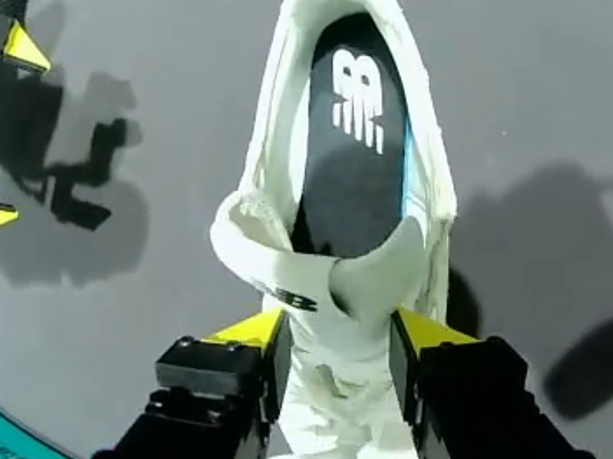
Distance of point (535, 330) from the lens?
around 20.7 cm
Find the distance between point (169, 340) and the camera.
around 25.9 cm
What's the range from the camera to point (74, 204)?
around 28.5 cm
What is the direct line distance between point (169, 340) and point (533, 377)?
around 26.0 cm
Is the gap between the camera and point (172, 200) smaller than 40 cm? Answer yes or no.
yes
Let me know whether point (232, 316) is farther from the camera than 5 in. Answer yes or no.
yes
